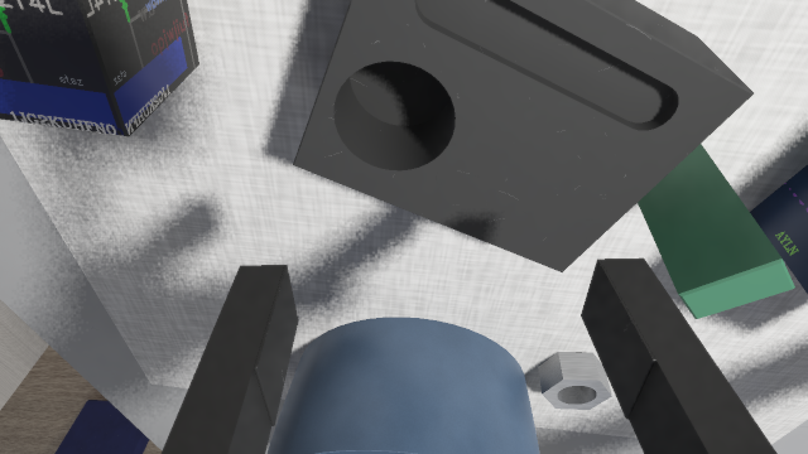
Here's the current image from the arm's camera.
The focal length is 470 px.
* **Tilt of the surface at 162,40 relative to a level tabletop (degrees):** 90 degrees
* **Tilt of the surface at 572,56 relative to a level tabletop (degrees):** 0 degrees
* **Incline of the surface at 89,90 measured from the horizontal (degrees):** 0 degrees
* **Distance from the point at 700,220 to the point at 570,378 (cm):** 15.9 cm
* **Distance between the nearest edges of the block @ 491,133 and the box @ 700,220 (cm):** 1.7 cm
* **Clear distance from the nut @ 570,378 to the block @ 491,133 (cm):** 12.9 cm
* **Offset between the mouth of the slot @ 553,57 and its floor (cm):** 0.5 cm
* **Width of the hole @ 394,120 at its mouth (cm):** 4.0 cm
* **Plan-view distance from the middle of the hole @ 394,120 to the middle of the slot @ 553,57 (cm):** 5.1 cm
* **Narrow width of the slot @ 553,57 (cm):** 1.6 cm
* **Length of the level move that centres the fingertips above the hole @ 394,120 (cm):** 2.5 cm
